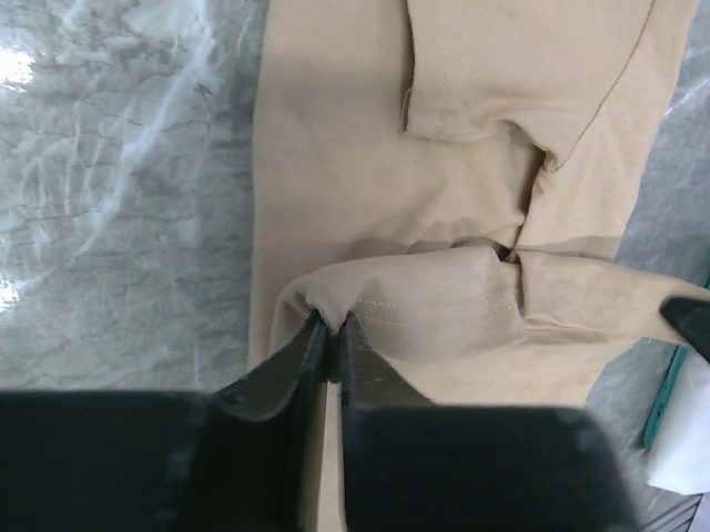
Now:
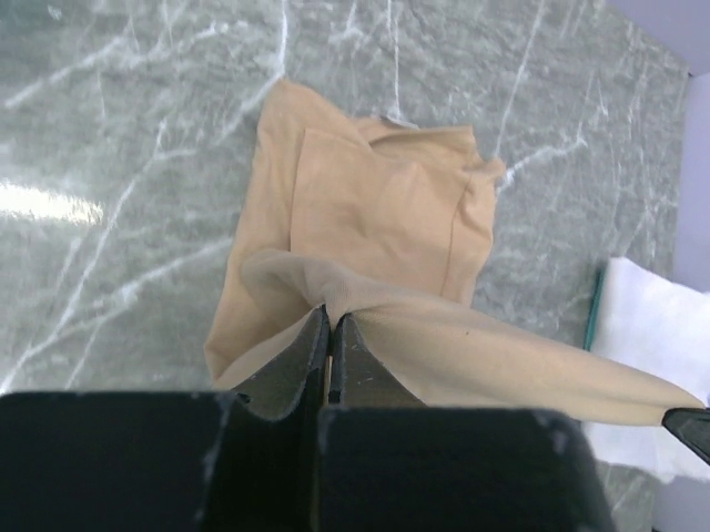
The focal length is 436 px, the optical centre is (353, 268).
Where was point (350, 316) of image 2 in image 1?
on the gripper
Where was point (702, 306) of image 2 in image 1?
out of view
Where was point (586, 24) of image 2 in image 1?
out of view
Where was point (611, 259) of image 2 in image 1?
out of view
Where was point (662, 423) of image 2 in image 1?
moved
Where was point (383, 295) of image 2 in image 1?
moved
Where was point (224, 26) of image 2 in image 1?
out of view
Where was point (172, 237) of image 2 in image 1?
hidden
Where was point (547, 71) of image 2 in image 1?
out of view
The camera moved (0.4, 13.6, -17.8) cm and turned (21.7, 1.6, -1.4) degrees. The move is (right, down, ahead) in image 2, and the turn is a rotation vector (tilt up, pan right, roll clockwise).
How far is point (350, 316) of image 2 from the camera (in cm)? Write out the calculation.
In image 1: it moves with the camera, so can't triangulate
Depth by eye ≈ 13.9 cm
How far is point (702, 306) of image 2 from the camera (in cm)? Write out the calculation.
In image 1: out of view, so can't triangulate
Depth by eye ≈ 57.2 cm
